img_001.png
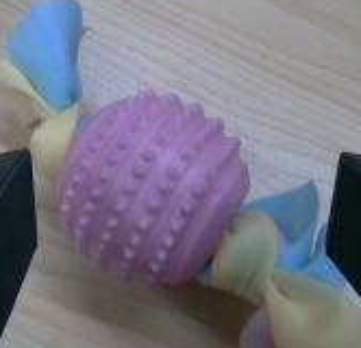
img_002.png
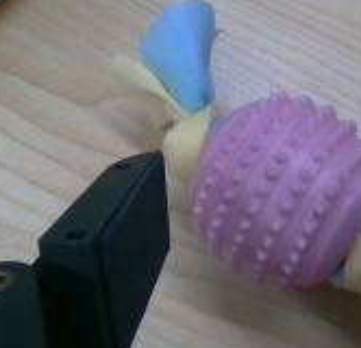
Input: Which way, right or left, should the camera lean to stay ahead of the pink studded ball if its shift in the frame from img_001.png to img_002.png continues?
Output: Right.
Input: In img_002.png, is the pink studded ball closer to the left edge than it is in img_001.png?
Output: No.
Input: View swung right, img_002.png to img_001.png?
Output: Yes.
